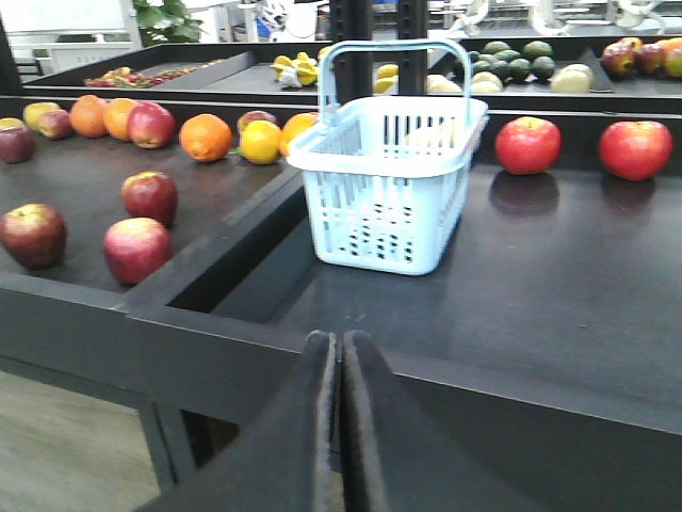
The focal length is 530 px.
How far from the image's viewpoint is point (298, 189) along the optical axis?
0.722m

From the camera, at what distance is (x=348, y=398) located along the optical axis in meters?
0.099

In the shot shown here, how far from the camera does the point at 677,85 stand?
1.307m

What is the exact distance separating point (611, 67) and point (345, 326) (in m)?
1.232

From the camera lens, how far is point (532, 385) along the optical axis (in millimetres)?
364

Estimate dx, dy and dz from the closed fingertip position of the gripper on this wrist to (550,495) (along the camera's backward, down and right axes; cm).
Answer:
(-25.6, 15.1, 15.0)

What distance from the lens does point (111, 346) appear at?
1.663 feet

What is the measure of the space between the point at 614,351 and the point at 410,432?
486mm

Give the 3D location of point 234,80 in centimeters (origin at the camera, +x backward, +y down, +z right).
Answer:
(-176.3, -53.1, -34.4)

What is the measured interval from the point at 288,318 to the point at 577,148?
657 mm

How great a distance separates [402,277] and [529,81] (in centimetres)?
103.8

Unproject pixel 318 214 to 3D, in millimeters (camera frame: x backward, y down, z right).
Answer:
(-626, -30, -24)

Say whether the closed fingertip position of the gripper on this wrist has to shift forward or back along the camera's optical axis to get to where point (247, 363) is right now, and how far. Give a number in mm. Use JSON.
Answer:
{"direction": "forward", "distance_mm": 317}

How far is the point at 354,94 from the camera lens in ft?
3.605

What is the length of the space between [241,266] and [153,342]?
152mm

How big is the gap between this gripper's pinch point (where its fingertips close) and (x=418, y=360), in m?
0.288

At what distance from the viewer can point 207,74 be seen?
1736 millimetres

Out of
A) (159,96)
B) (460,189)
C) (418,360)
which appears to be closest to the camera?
(418,360)

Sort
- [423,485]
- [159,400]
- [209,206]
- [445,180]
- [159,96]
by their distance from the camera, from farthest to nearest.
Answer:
[159,96], [209,206], [445,180], [159,400], [423,485]

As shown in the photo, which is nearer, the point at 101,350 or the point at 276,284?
the point at 101,350

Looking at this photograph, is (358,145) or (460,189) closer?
(460,189)

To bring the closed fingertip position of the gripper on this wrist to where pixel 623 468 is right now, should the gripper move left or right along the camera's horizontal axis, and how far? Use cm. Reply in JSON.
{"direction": "right", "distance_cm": 18.5}

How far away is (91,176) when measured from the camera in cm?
102.7

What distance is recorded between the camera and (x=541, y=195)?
2.650 feet

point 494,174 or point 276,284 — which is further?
point 494,174

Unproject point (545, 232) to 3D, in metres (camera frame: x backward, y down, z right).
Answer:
(-0.705, -0.010, 0.276)

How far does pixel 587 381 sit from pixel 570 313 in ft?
0.331
